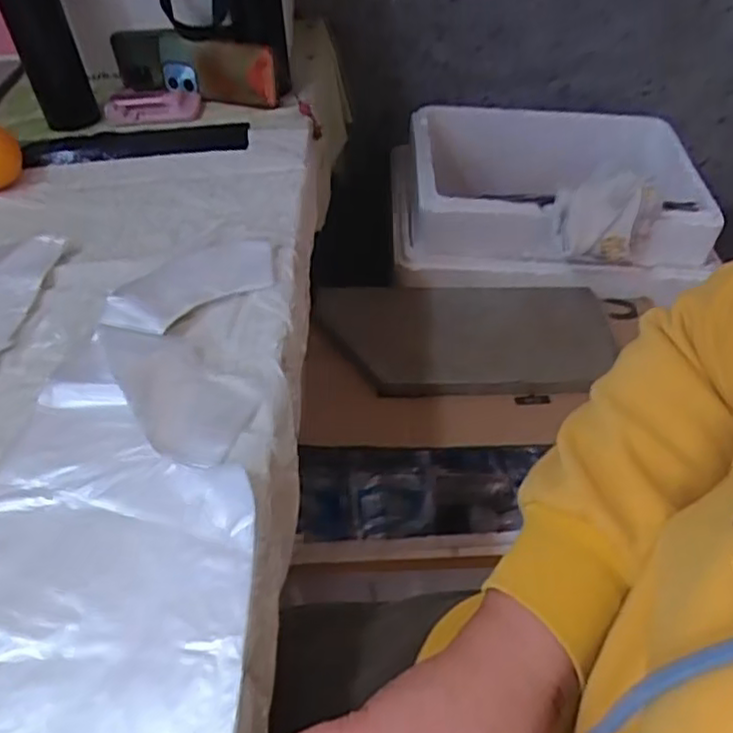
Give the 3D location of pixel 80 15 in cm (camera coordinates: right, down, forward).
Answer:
(-32.9, -40.4, 78.8)

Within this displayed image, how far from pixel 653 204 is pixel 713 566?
0.780m

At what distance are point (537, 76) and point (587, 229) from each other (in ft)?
1.030

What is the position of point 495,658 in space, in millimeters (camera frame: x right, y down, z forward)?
(57, 127, 310)

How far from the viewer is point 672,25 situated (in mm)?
1006

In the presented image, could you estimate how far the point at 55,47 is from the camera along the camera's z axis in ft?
2.484

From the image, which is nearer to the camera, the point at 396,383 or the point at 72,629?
the point at 72,629

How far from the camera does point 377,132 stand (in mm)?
1207

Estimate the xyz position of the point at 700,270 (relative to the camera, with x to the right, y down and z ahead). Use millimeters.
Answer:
(474, -136, 961)

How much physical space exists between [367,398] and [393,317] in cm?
16.8

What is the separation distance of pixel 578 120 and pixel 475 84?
0.572 ft

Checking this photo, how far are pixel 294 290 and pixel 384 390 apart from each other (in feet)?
0.908

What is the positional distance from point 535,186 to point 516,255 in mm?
185

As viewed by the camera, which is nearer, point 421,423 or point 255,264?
point 255,264

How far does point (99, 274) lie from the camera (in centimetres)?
62.0

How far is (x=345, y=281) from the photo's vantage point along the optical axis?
1473 mm

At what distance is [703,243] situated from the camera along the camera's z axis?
93.3 centimetres

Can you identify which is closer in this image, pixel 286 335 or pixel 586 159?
pixel 286 335

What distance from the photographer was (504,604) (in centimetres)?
33.1

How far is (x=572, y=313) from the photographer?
0.951 meters

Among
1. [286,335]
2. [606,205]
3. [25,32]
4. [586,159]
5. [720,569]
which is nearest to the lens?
[720,569]

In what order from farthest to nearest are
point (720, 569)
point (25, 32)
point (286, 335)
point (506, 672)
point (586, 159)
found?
point (586, 159)
point (25, 32)
point (286, 335)
point (506, 672)
point (720, 569)

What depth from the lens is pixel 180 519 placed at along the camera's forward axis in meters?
0.445
